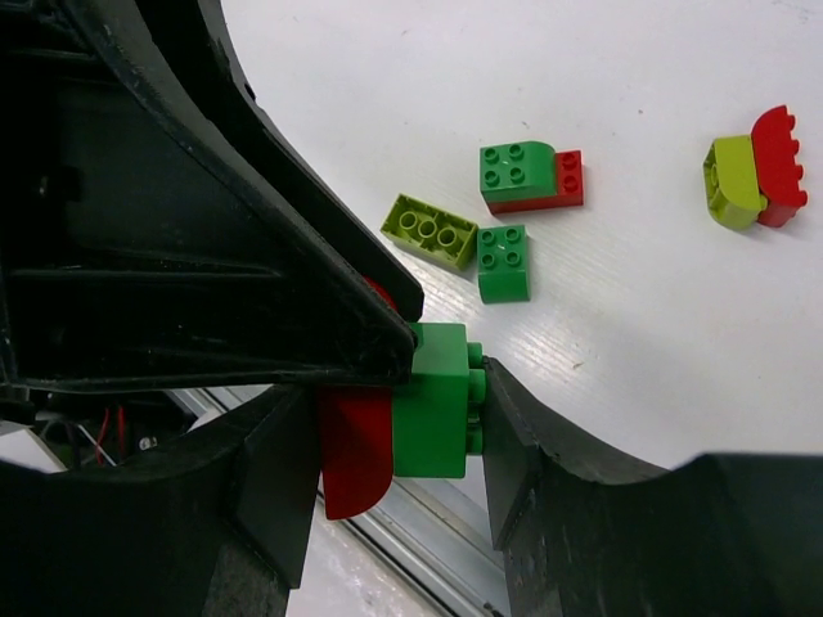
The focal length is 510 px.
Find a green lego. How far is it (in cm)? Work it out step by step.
Location: (421, 228)
Edge pixels: (421, 255), (441, 210)
Apparent span = sqrt((441 - 421)^2 + (255 - 210)^2) = 49 px
Actual span: about 3.5 cm
Depth = focal length * actual span / apparent span = 510 * 3.5 / 49 = 36.4 cm
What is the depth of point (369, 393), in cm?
12.4
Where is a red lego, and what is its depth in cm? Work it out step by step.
Location: (776, 148)
Edge pixels: (774, 107), (784, 223)
Apparent span = sqrt((784 - 774)^2 + (223 - 107)^2) = 116 px
Actual span: about 6.6 cm
Depth = focal length * actual span / apparent span = 510 * 6.6 / 116 = 29.0 cm
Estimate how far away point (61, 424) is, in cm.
42.5
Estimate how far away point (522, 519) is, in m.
0.08
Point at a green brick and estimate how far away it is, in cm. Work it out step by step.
Location: (516, 170)
Edge pixels: (480, 174), (554, 168)
Apparent span = sqrt((554 - 480)^2 + (174 - 168)^2) = 74 px
Actual span: about 4.8 cm
Depth = focal length * actual span / apparent span = 510 * 4.8 / 74 = 33.1 cm
